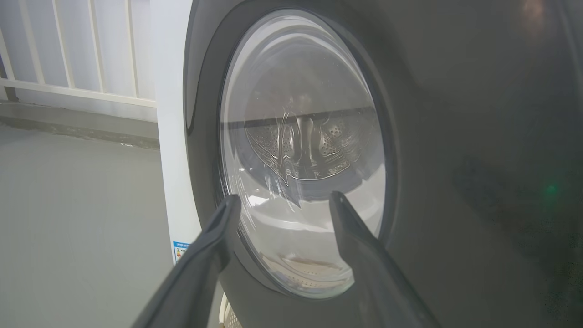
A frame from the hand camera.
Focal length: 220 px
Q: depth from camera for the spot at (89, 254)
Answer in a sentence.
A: The spot at (89, 254) lies at roughly 607 millimetres from the camera.
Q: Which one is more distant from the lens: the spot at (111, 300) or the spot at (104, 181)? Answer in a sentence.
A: Measured from the camera, the farther of the spot at (111, 300) and the spot at (104, 181) is the spot at (104, 181).
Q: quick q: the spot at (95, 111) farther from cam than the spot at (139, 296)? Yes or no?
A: yes
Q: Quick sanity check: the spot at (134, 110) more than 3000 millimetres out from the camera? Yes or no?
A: no
